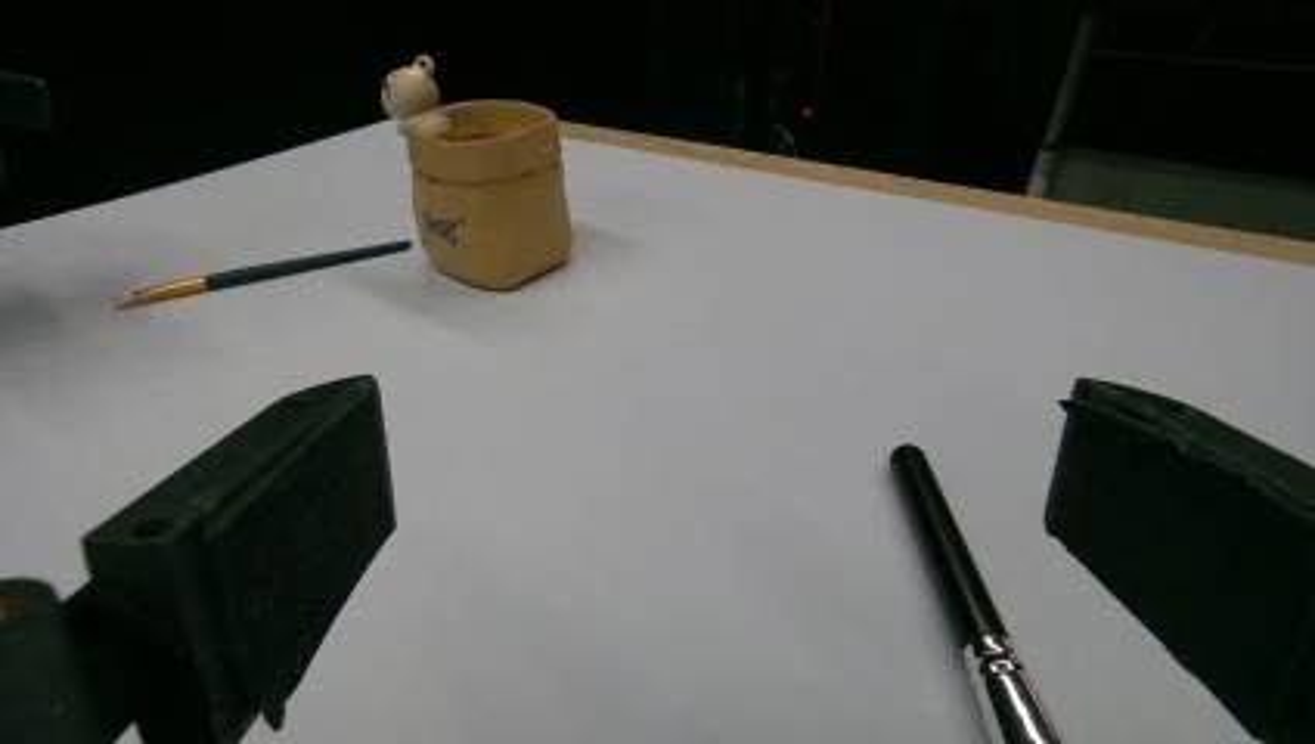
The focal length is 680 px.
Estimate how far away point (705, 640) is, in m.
0.177
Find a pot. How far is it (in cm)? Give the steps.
Position in the image: (488, 193)
Edges: (412, 188), (559, 148)
Span in pixels = sqrt((559 - 412)^2 + (188 - 148)^2) = 152 px
Real span ≈ 7.7 cm
Distance = focal length * real span / span in pixels = 680 * 7.7 / 152 = 34.4 cm
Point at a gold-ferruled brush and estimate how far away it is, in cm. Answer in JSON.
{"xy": [271, 274], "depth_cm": 37.1}
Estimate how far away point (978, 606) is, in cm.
16.7
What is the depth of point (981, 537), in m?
0.200
